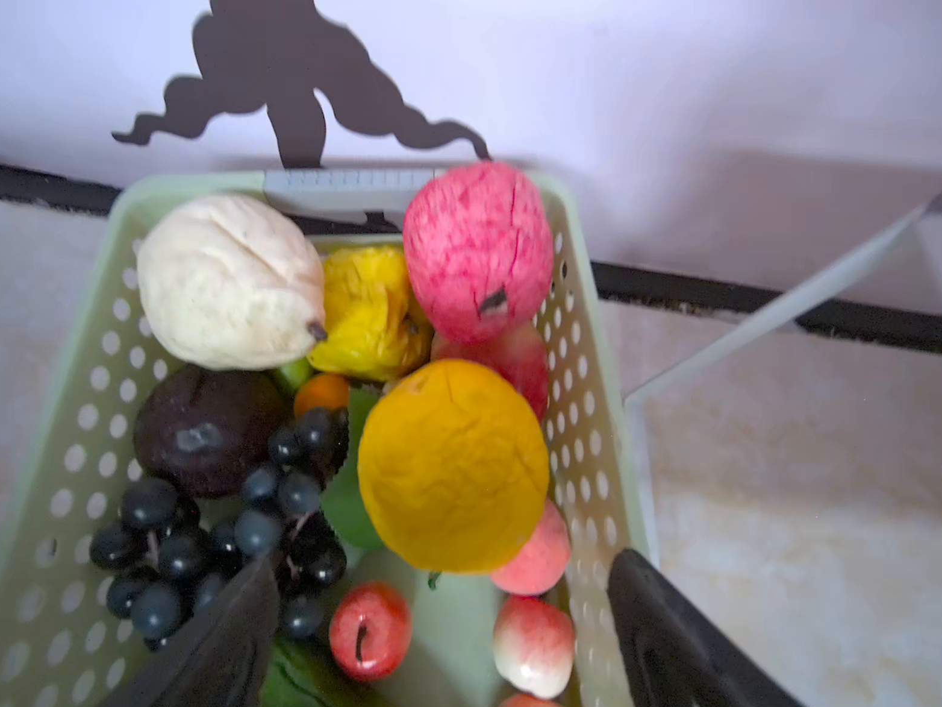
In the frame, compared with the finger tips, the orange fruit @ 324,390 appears higher.
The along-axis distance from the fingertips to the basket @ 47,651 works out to 2.0 centimeters.
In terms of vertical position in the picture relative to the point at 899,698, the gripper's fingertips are further up.
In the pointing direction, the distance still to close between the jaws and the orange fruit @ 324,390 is 11.0 centimeters.
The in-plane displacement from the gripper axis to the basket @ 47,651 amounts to 13.6 centimeters left and 6.5 centimeters down.
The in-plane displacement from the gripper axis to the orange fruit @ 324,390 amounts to 5.7 centimeters left and 2.3 centimeters down.
